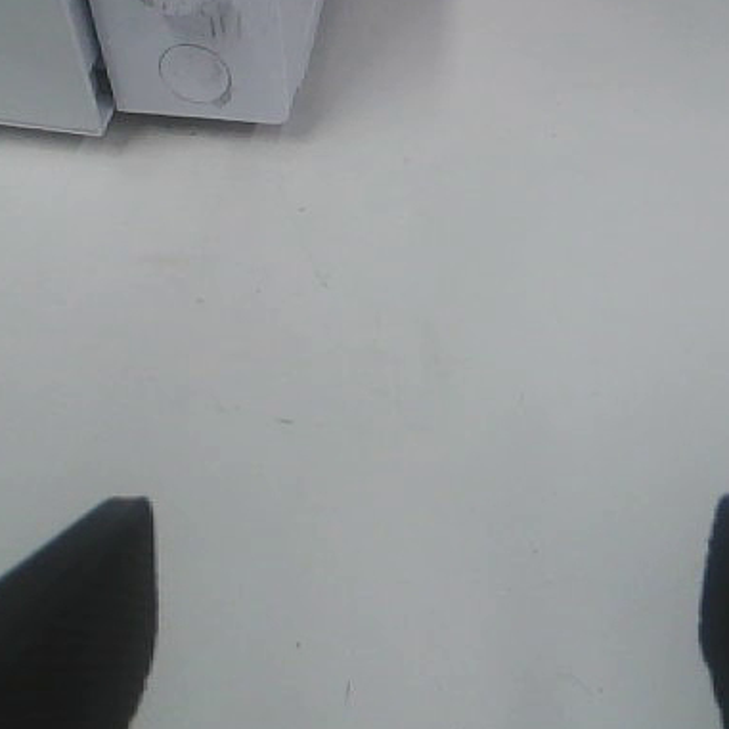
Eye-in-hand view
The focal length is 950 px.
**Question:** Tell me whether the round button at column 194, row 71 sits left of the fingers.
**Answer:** Yes.

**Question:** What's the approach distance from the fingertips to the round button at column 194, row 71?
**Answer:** 40.7 cm.

